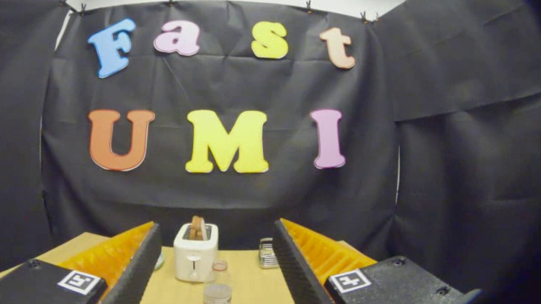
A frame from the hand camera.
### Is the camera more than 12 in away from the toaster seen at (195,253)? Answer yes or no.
Yes.

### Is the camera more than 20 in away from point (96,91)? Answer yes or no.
Yes.

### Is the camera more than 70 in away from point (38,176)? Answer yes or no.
No.

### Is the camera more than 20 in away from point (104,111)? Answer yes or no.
Yes.

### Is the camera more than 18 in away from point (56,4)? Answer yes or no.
Yes.

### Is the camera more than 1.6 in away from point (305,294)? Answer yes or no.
Yes.

